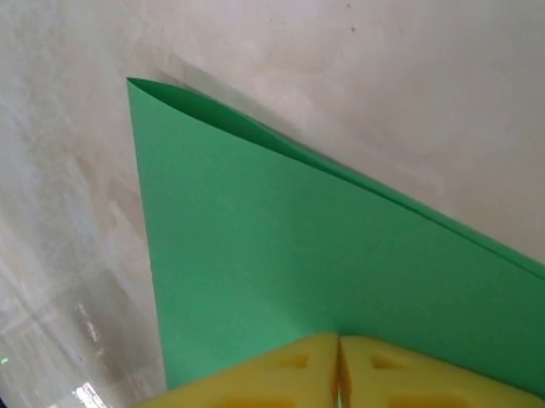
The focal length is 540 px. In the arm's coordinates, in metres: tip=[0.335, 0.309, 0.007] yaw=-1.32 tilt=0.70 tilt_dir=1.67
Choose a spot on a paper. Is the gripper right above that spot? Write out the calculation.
Paper: at (317, 259)
Spot straight below the gripper: (347, 357)
Error right in the image ~ -0.003 m
Error up in the image ~ 0.020 m
Image right, in the arm's axes = (cos(yaw), sin(yaw)) = (cos(-1.32), sin(-1.32)) = (0.248, -0.969)
Image up, in the arm's axes = (-sin(yaw), cos(yaw)) = (0.969, 0.248)
Move = error right * image right + error up * image up = -0.003 * (0.248, -0.969) + 0.020 * (0.969, 0.248) = (0.019, 0.008) m
New position = tip + move = (0.335, 0.309) + (0.019, 0.008) = (0.354, 0.317) m
Length of the move = sqrt(0.019**2 + 0.008**2) = 0.021 m
Lined up (within 0.02 m)? 0.021 >= 0.02, so no
